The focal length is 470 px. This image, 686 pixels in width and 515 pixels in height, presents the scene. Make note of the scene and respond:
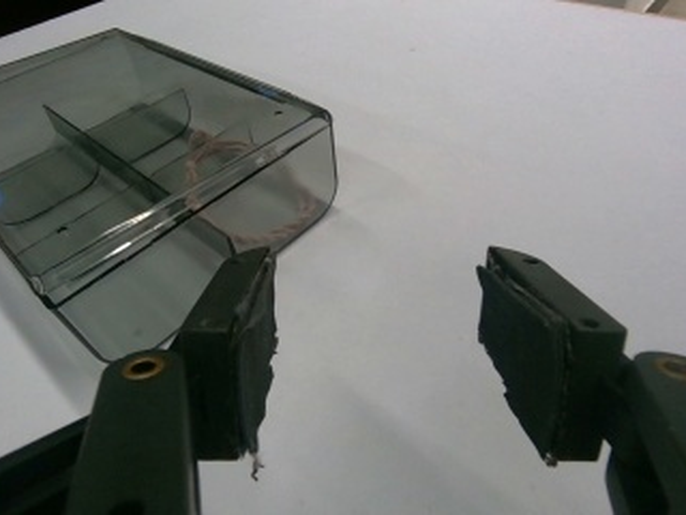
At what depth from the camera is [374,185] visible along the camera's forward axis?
0.23 m

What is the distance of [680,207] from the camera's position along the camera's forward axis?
20.0 cm

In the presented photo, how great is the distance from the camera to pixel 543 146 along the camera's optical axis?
0.785 ft

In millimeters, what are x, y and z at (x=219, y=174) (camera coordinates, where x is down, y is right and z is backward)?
(-30, -45, -168)

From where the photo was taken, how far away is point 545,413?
0.250 feet

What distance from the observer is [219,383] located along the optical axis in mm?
72

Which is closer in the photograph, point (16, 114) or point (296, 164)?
point (296, 164)

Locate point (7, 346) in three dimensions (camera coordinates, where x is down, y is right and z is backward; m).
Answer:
(0.036, -0.134, -0.184)

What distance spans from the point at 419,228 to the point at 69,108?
22.5 centimetres

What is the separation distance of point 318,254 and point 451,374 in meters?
0.08

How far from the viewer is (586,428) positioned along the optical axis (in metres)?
0.07

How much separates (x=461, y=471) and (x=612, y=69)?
267mm

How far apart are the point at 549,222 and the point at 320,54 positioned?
219 mm

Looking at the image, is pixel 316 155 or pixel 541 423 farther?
pixel 316 155

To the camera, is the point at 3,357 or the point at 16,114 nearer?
the point at 3,357

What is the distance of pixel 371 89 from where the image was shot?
0.30 meters

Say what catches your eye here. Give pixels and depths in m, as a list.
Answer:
- box (103, 162): 0.243 m

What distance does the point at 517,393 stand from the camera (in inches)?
3.39
